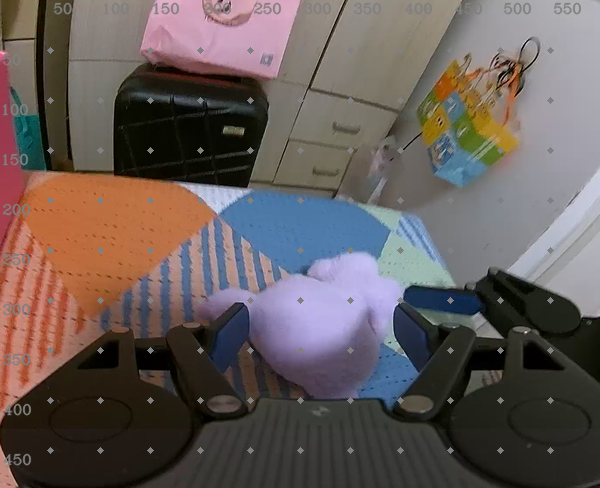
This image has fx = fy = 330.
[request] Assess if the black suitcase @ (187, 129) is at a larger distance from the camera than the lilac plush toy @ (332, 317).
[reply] Yes.
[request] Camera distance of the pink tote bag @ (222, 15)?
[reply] Roughly 56.1 centimeters.
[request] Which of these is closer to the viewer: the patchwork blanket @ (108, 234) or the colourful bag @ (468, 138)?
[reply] The patchwork blanket.
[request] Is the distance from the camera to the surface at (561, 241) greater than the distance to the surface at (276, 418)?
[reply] Yes.
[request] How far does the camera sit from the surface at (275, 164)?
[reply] Roughly 108.7 centimeters.
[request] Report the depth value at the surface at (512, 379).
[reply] Roughly 6.0 centimeters.
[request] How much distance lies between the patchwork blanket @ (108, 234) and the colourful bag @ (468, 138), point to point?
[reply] Roughly 68.3 centimeters.
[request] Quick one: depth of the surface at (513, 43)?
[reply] Roughly 58.6 centimeters.
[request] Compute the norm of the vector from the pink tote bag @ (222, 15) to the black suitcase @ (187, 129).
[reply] Roughly 26.5 centimeters.
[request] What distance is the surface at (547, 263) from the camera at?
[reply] Roughly 61.4 centimeters.
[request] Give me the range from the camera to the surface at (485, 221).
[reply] Roughly 68.9 centimeters.
